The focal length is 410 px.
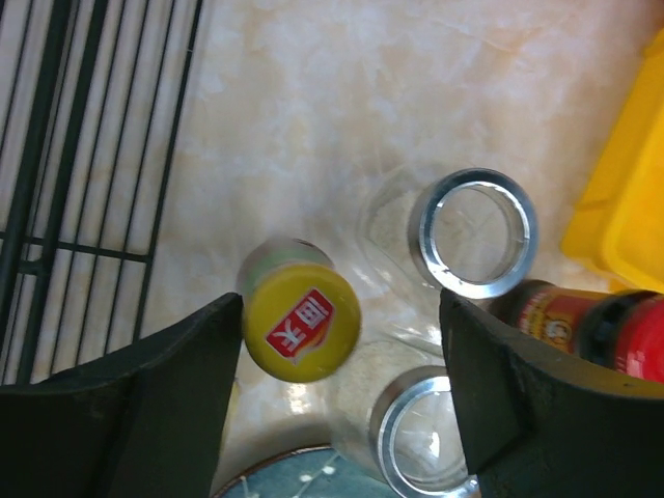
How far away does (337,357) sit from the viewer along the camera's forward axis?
0.11 meters

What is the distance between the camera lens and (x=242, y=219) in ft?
0.95

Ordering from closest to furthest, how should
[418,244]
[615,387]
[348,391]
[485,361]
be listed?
[615,387]
[485,361]
[418,244]
[348,391]

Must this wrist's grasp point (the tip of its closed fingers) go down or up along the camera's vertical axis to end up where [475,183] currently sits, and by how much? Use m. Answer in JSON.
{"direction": "up", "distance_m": 0.053}

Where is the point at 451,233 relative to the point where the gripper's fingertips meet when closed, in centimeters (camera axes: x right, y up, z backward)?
(5.7, 2.7, -5.7)

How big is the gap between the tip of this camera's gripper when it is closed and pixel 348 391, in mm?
176

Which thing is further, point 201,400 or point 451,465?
point 451,465

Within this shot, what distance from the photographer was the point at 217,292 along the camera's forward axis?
28.7 centimetres

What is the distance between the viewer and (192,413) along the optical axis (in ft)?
0.33

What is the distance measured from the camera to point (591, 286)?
33.7 cm

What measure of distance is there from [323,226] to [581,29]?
0.911 ft

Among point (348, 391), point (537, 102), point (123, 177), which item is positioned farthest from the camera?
point (537, 102)

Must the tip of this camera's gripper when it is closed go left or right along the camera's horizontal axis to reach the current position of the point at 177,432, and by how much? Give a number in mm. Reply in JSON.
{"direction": "left", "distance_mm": 37}

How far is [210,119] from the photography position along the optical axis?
0.941 ft

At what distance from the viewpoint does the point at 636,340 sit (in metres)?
0.19

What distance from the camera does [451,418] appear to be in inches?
8.17

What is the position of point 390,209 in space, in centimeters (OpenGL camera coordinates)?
(4.1, 3.1, -30.9)

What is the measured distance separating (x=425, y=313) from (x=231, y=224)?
16.0 centimetres

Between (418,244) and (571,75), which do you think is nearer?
(418,244)

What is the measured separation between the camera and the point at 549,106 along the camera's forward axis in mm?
333

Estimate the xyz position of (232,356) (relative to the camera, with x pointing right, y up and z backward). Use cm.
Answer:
(-3.5, -3.6, -13.5)

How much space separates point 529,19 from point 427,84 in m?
0.11

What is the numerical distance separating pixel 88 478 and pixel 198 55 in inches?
11.35

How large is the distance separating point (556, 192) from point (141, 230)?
0.32m

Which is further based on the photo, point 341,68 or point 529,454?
point 341,68

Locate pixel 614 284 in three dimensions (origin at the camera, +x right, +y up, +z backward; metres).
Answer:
(0.226, -0.029, -0.326)
